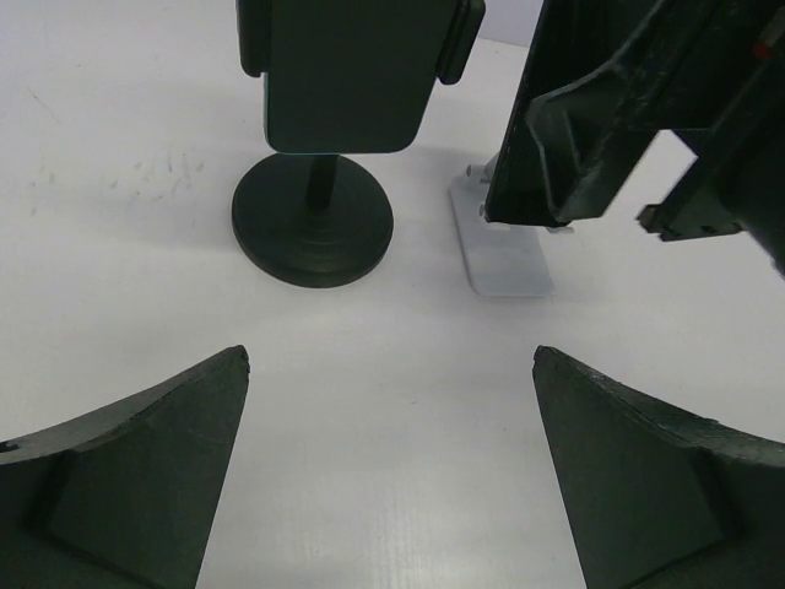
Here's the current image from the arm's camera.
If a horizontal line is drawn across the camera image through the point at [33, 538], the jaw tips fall above it.
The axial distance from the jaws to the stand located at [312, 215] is 166 mm.
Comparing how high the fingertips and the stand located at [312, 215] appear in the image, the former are lower.
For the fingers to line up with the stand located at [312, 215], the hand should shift 54 mm to the left.
